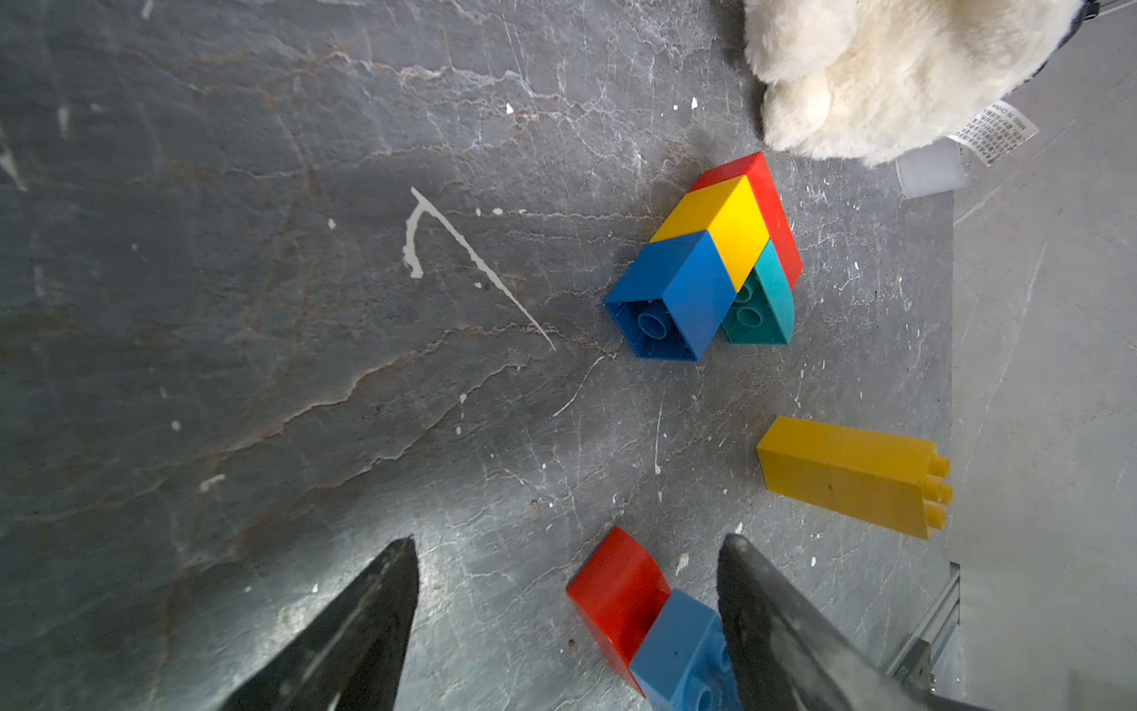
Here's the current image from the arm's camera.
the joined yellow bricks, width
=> 0.044 m.
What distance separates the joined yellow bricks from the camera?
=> 0.202 m.
